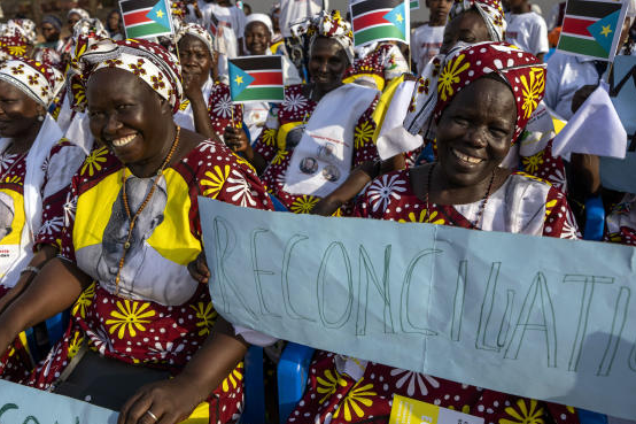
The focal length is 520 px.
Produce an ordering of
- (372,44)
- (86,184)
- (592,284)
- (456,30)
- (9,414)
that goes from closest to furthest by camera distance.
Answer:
(592,284)
(9,414)
(86,184)
(456,30)
(372,44)

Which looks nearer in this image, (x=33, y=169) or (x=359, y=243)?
(x=359, y=243)

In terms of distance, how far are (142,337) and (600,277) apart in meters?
1.62

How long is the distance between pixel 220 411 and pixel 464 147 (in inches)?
52.4

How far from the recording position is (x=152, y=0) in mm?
4982

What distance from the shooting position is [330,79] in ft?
12.9

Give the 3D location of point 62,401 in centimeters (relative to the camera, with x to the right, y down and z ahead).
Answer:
(-85, 62, 167)

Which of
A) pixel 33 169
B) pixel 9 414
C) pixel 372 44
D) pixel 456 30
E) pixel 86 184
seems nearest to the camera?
pixel 9 414

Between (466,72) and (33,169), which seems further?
(33,169)

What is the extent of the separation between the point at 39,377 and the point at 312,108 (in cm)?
270

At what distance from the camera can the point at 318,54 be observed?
12.6ft

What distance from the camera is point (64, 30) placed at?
86.5ft

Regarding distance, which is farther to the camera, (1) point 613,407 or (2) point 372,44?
(2) point 372,44

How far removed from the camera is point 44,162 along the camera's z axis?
2.68 m

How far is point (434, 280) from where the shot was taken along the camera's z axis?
1.60 metres

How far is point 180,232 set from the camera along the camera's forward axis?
2.05 meters

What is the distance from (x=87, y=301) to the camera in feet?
7.51

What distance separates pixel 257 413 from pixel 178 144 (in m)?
1.17

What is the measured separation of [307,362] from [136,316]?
0.73 metres

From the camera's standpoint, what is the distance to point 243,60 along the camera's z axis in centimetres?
391

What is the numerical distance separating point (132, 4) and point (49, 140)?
2.88 meters

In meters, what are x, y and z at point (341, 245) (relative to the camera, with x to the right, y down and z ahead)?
(0.07, 0.10, 1.67)

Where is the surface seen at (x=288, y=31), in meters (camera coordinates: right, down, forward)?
(-0.47, -2.80, 7.90)
